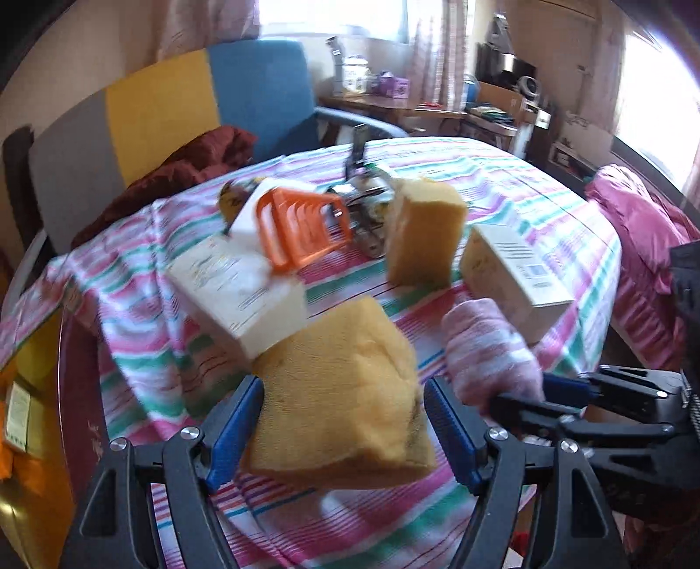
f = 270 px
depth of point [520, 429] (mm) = 104
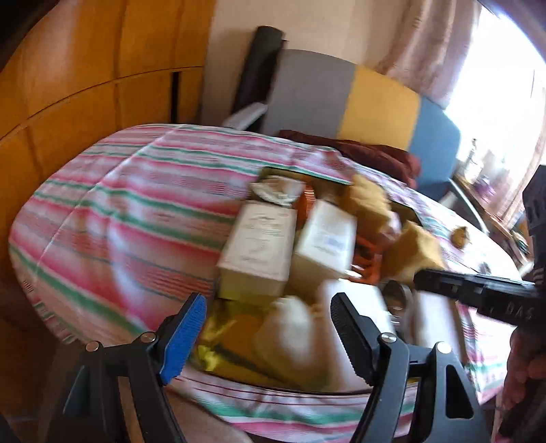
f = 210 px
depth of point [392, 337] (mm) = 68
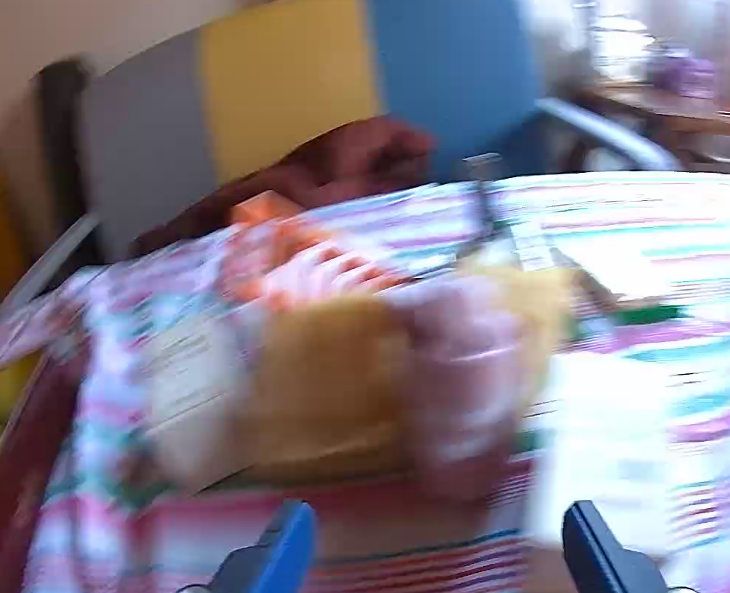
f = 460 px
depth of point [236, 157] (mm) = 991
